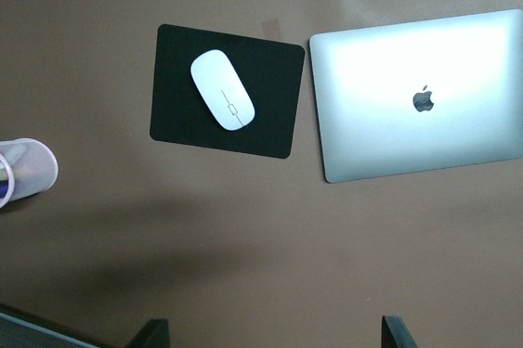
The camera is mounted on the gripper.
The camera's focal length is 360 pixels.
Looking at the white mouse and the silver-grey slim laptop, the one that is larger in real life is the silver-grey slim laptop.
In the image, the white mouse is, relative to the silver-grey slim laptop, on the left.
